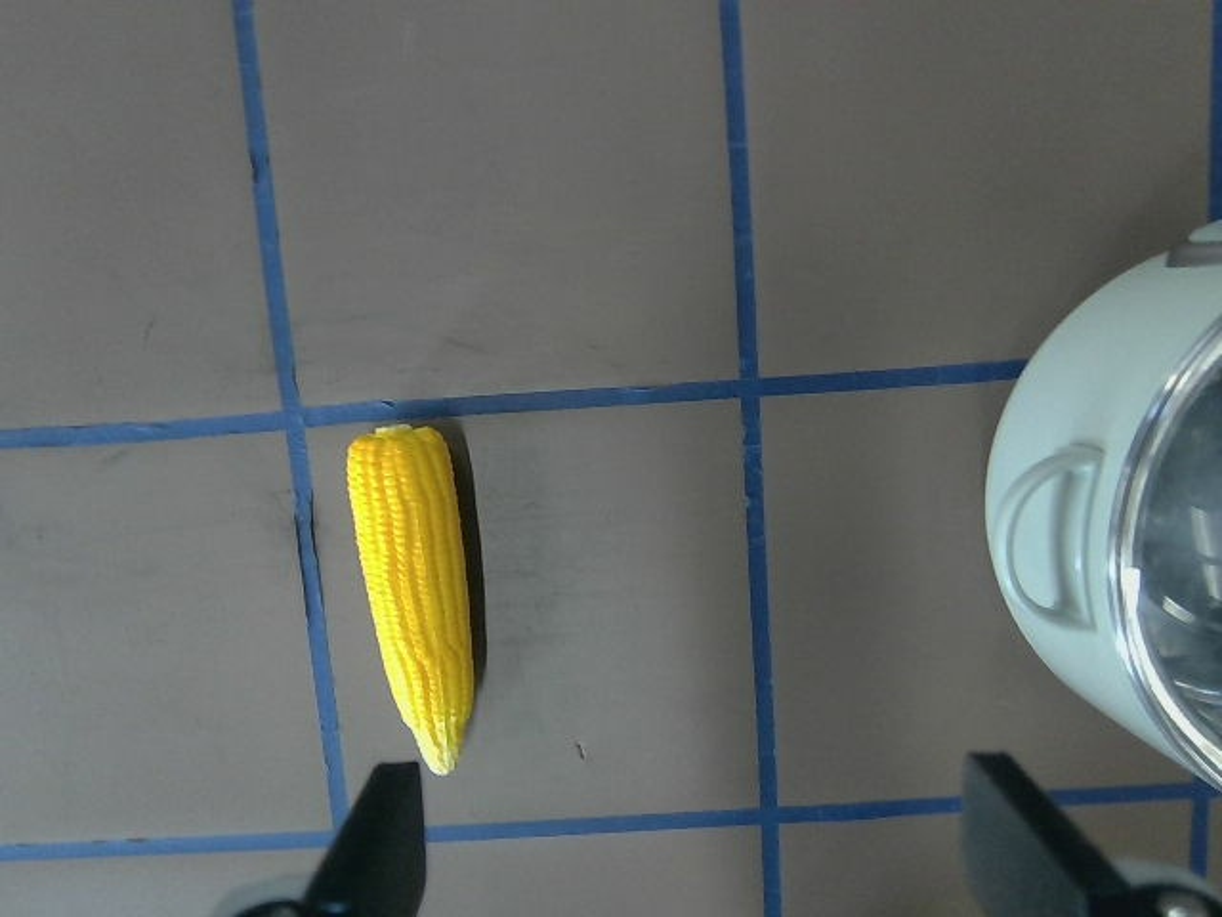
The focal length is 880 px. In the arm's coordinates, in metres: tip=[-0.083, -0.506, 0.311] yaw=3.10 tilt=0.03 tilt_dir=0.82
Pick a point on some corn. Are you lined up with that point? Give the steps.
Corn: at (401, 476)
Where the gripper would land: (653, 492)
Offset right in the image ≈ -0.121 m
Offset up in the image ≈ 0.016 m
Image right, in the arm's axes = (cos(yaw), sin(yaw)) = (cos(3.10), sin(3.10)) = (-0.999, 0.042)
Image up, in the arm's axes = (-sin(yaw), cos(yaw)) = (-0.042, -0.999)
Move = offset right × image right + offset up × image up = -0.121 × (-0.999, 0.042) + 0.016 × (-0.042, -0.999) = (0.120, -0.021) m
Goal = tip + move = (-0.083, -0.506) + (0.120, -0.021) = (0.037, -0.527) m
Length of the move = √(0.120² + (-0.021)²) = 0.122 m
Lined up (within 0.02 m)? 0.122 ≥ 0.02, so no
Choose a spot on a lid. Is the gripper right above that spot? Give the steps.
Lid: at (1169, 507)
Where the gripper would land: (653, 492)
Offset right in the image ≈ 0.233 m
Offset up in the image ≈ 0.003 m
Image right, in the arm's axes = (cos(yaw), sin(yaw)) = (cos(3.10), sin(3.10)) = (-0.999, 0.042)
Image up, in the arm's axes = (-sin(yaw), cos(yaw)) = (-0.042, -0.999)
Move = offset right × image right + offset up × image up = 0.233 × (-0.999, 0.042) + 0.003 × (-0.042, -0.999) = (-0.233, 0.007) m
Goal = tip + move = (-0.083, -0.506) + (-0.233, 0.007) = (-0.316, -0.499) m
Length of the move = √((-0.233)² + 0.007²) = 0.233 m
Lined up (within 0.02 m)? 0.233 ≥ 0.02, so no
